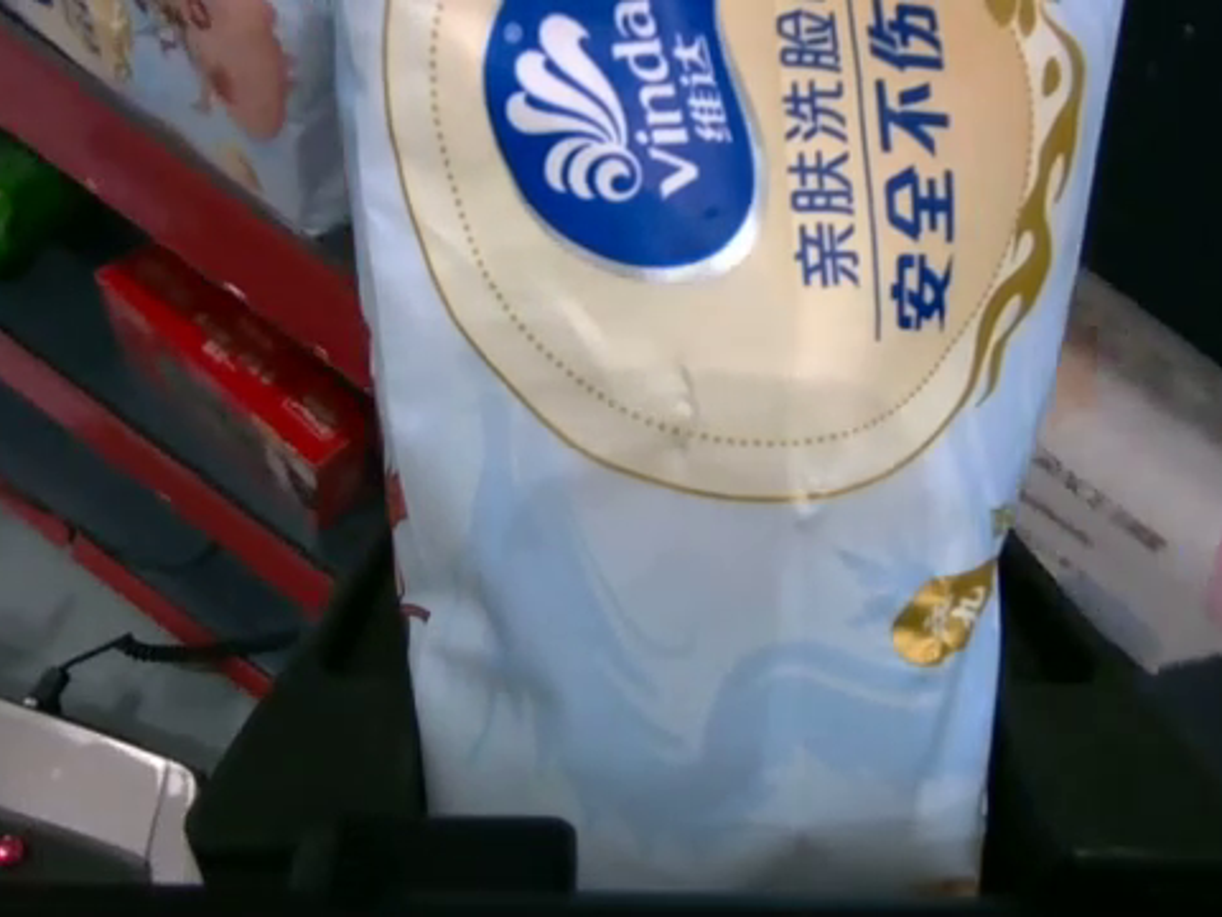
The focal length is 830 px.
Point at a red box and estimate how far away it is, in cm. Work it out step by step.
Pixel: (243, 380)
Edge pixels: (127, 258), (357, 493)
Apparent size = √((357 - 127)² + (493 - 258)²) = 329 px
Physical size ≈ 25.2 cm
Depth = focal length · physical size / apparent size = 830 · 25.2 / 329 = 63.6 cm
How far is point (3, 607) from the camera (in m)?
1.089
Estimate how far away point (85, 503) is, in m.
0.984
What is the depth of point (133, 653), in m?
1.108
